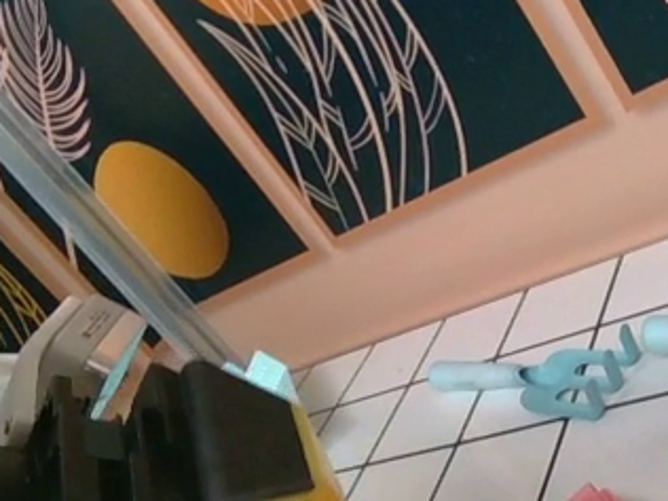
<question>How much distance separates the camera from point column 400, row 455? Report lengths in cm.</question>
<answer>About 66.0cm from the camera.</answer>
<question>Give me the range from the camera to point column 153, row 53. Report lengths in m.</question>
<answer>I'd say 0.864m.</answer>
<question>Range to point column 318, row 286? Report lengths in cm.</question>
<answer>It's roughly 94.1cm from the lens.</answer>
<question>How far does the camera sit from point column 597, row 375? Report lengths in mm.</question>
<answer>Looks like 566mm.</answer>
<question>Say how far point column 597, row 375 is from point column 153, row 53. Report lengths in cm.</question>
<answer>54.2cm or so.</answer>
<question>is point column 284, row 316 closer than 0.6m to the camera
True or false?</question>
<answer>False.</answer>
